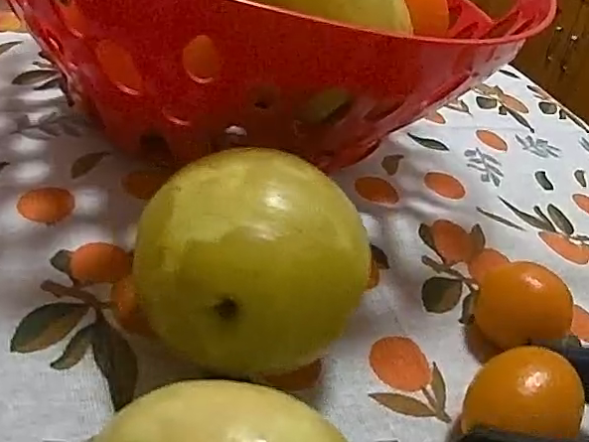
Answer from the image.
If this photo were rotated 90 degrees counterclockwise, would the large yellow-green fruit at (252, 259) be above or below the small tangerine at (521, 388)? Below.
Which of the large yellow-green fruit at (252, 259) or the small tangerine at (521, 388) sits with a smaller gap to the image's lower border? The small tangerine.
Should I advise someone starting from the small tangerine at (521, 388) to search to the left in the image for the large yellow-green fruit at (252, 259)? Yes.
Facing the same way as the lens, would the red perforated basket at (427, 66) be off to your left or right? Right.
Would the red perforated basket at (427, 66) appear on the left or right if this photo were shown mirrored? Left.
